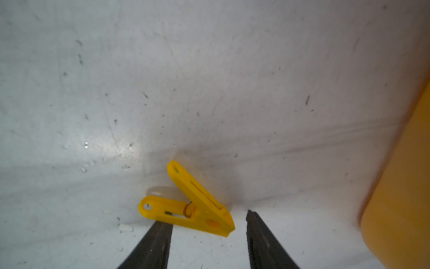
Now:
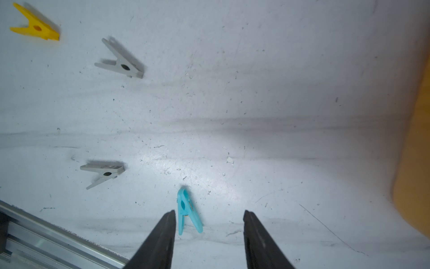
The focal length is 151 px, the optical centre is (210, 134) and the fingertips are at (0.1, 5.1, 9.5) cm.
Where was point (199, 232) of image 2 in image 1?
out of view
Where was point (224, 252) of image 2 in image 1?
out of view
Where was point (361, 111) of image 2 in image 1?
[342, 117]
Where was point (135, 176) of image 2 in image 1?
out of view
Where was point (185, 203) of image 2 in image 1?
out of view
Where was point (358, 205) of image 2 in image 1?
[320, 237]
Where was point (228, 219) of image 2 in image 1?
out of view
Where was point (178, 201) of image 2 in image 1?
out of view
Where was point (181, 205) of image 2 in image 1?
out of view
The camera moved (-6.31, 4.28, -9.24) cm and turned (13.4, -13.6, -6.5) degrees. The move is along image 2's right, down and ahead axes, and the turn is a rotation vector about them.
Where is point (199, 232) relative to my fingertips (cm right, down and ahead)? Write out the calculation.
In image 1: out of view, so can't triangulate
Depth ~ 19.4 cm
Right of the camera ~ -1.3 cm
Down from the camera ~ 11.7 cm
Offset = (right, down, depth) - fingertips = (-1.3, 11.7, 19.4) - (0.1, 5.1, 9.5) = (-1.4, 6.6, 9.9) cm
Between the fingers? no
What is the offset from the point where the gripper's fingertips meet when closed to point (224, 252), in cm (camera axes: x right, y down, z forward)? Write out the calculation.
In image 1: out of view, so can't triangulate
Depth ~ 20.2 cm
Right of the camera ~ 1.9 cm
Down from the camera ~ 14.7 cm
Offset = (right, down, depth) - fingertips = (1.9, 14.7, 20.2) - (0.1, 5.1, 9.5) = (1.8, 9.6, 10.7) cm
Between the fingers? no
